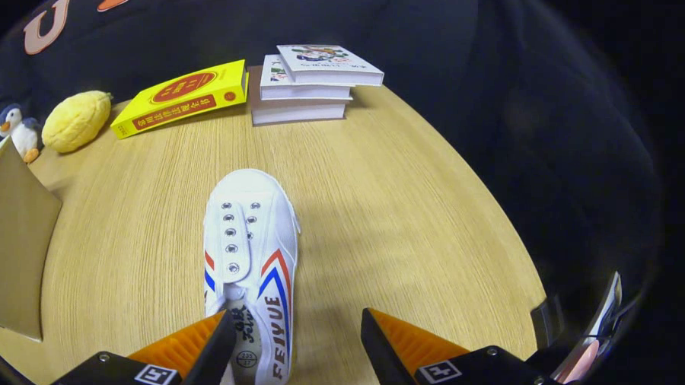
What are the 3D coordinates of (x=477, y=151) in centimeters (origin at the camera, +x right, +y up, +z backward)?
(53.0, 19.2, -85.9)

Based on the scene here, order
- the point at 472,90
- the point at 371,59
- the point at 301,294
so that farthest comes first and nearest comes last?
the point at 472,90 > the point at 371,59 > the point at 301,294

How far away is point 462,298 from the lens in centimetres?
20.9

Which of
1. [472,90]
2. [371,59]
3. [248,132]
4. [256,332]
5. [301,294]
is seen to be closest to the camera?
[256,332]

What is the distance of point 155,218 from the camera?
0.23 m

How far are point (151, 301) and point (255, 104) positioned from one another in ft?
1.15

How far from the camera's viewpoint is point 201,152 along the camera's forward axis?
0.32 m

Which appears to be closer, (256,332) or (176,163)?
(256,332)

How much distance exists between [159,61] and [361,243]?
721 mm

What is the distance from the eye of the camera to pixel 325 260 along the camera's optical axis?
0.739 ft

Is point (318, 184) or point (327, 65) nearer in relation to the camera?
point (318, 184)

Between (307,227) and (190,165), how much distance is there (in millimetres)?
197

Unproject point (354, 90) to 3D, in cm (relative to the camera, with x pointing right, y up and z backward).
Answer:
(3.6, 26.7, -53.2)

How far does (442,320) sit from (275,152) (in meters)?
0.31

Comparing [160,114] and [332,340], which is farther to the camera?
[160,114]

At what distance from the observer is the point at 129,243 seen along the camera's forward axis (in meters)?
0.20

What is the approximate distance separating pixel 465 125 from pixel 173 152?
92.8cm

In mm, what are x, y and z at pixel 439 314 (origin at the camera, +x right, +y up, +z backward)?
(96, -124, -194)

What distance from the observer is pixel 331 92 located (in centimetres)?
39.1

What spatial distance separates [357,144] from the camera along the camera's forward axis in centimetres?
37.1

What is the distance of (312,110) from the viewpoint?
397 millimetres

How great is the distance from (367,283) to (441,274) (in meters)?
0.08

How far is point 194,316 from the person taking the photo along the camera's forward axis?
15.8cm
